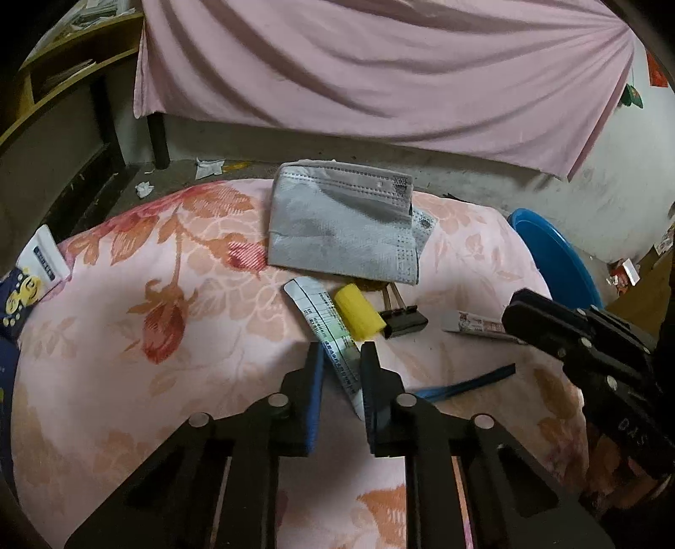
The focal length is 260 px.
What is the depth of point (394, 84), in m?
0.614
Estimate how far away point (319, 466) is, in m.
0.086
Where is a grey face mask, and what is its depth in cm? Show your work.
Location: (338, 218)
Opposite edges: (271, 208), (431, 231)
Apparent size = √((431 - 271)² + (231 - 208)²) = 162 px
True size ≈ 9.2 cm
Distance from the camera = focal length · true size / apparent size = 260 · 9.2 / 162 = 14.8 cm
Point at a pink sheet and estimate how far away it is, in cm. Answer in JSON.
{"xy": [472, 82], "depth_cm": 57.7}
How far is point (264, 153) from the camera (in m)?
0.911
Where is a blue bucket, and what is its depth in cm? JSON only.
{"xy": [544, 235], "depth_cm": 35.1}
